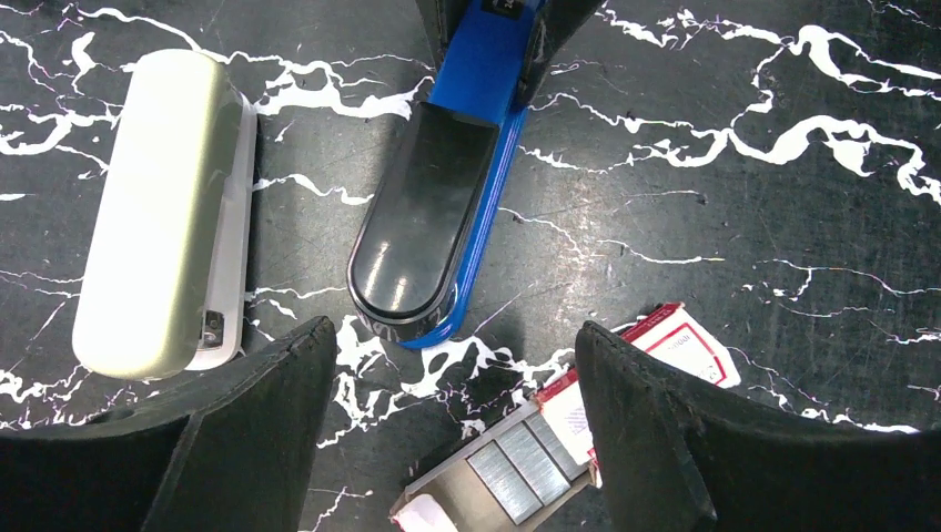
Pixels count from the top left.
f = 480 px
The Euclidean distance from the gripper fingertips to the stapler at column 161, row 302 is 0.084 m.
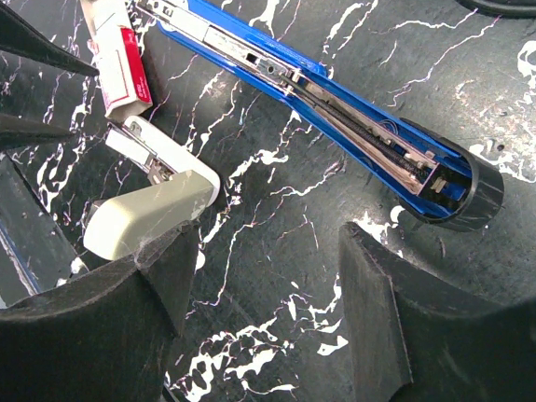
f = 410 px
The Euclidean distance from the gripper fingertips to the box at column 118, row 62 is 0.234 m.
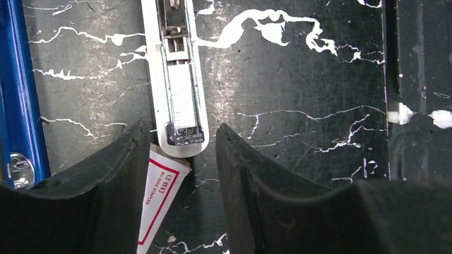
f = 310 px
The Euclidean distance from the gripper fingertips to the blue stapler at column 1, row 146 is 0.088 m.
